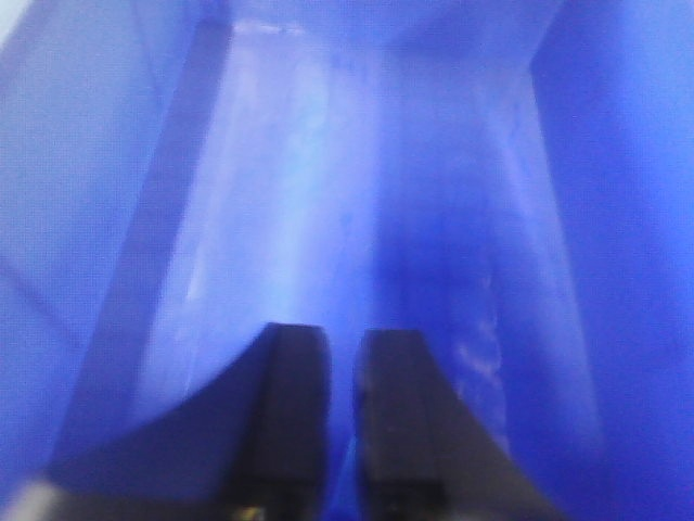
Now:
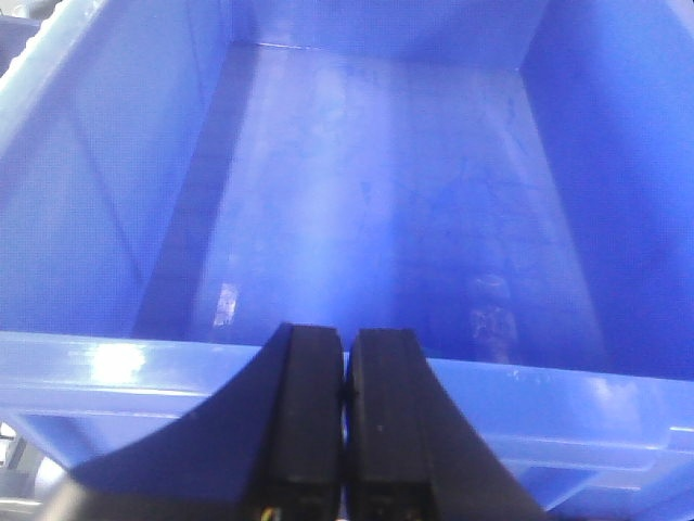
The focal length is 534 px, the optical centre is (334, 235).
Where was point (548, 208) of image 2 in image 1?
[549, 249]
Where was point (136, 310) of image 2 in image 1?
[71, 383]
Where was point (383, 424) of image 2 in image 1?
on the gripper
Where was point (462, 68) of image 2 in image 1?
[464, 62]
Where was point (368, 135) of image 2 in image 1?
[352, 148]
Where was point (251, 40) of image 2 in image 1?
[222, 20]
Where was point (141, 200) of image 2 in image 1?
[73, 259]
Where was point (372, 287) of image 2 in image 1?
[347, 349]
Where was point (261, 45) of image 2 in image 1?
[234, 26]
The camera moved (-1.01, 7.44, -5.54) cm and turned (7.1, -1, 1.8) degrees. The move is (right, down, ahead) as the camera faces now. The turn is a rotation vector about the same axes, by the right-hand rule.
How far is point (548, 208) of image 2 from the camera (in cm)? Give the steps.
Same point in image 1: (549, 249)
Lens distortion: small
Corrected for the turn = (549, 249) rotated by (-7.1, 1, -1.8) degrees = (564, 309)
Shift in y = 309 − 208 = 101 px
Pixels from centre = 309 − 235 = 74 px
Depth = (focal length × move down − pixels from centre × move ahead) / shift = (534 × 7.44 − 74 × (-5.54)) / 101 = (3972.96 − (-409.96)) / 101 = 4382.92 / 101 = 43.4 cm
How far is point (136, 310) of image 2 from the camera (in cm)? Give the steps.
Same point in image 1: (71, 383)
Lens distortion: small
Corrected for the turn = (71, 383) rotated by (-7.1, 1, -1.8) degrees = (77, 464)
Shift in y = 464 − 310 = 154 px
Pixels from centre = 464 − 235 = 229 px
Depth = (focal length × move down − pixels from centre × move ahead) / shift = (534 × 7.44 − 229 × (-5.54)) / 154 = (3972.96 − (-1268.66)) / 154 = 5241.62 / 154 = 34.0 cm
